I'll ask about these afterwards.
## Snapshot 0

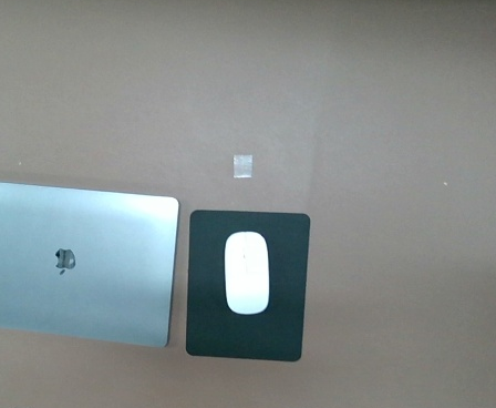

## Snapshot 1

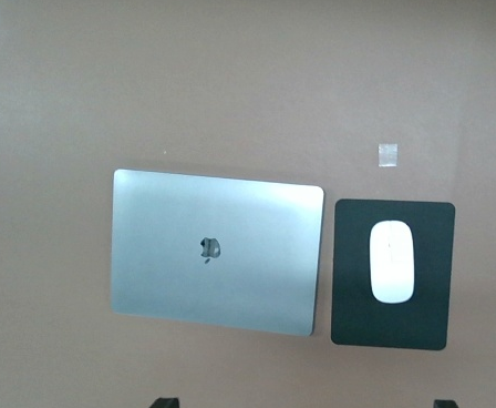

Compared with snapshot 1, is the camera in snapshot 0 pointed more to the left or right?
right
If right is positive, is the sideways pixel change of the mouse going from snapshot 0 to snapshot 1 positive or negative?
positive
